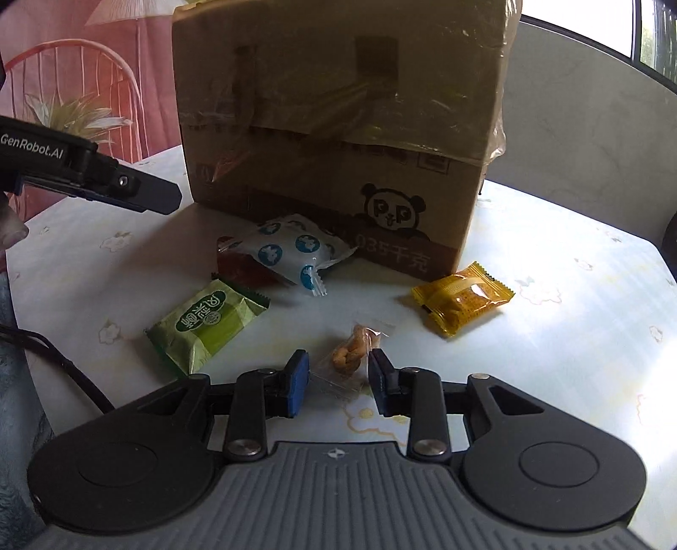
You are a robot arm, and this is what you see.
- For the spot at (x=282, y=69) and the spot at (x=192, y=357), whose distance to the camera is larger?
- the spot at (x=282, y=69)
- When you look at this picture and think about how far things are from the camera, which would you say is nearer, the spot at (x=291, y=149) or the spot at (x=263, y=183)?
- the spot at (x=291, y=149)
- How far is the spot at (x=194, y=31) from where the picture was taken? Answer in centimeters.
- about 19.0 cm
- In this image, which is closer: the spot at (x=93, y=133) or the spot at (x=157, y=137)?
- the spot at (x=93, y=133)
